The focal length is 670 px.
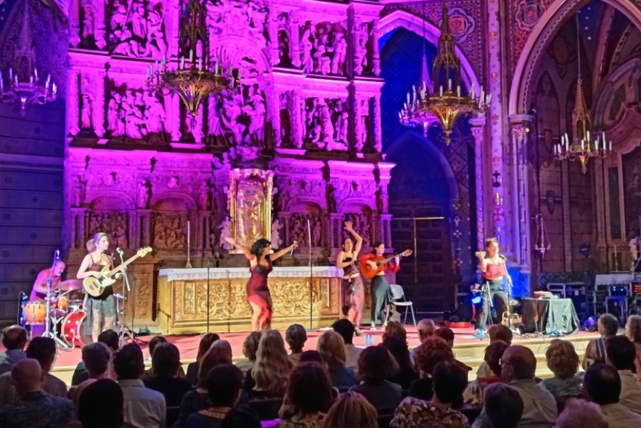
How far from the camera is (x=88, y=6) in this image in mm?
12320

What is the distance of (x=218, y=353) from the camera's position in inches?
179

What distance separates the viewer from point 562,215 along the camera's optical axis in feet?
53.2

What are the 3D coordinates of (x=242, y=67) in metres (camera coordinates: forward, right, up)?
(13.76, -1.59, 3.00)

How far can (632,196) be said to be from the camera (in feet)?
52.9

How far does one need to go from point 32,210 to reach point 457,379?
13.3 metres

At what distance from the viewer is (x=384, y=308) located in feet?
40.8

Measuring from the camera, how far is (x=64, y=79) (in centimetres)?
1477

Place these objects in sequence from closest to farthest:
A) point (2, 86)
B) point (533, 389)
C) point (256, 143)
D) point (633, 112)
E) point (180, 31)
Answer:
1. point (533, 389)
2. point (180, 31)
3. point (2, 86)
4. point (256, 143)
5. point (633, 112)

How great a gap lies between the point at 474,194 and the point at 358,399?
14.1 m

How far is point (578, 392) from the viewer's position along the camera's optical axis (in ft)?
14.9

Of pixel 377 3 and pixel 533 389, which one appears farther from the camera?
pixel 377 3

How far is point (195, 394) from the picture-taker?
3.99 m

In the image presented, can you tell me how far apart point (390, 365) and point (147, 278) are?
8.70 meters

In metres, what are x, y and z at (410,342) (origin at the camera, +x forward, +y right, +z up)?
(10.54, 1.41, -2.00)

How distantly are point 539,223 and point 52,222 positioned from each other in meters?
10.9

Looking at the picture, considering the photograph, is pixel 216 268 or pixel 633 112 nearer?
pixel 216 268

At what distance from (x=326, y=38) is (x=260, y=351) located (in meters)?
10.8

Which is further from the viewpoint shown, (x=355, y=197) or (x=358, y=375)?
(x=355, y=197)

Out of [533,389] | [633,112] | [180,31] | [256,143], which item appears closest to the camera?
[533,389]

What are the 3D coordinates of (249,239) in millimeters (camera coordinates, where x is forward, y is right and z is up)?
(12578, -1329, -468)

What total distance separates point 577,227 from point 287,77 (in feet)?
26.7

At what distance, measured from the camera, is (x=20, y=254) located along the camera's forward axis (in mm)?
14484
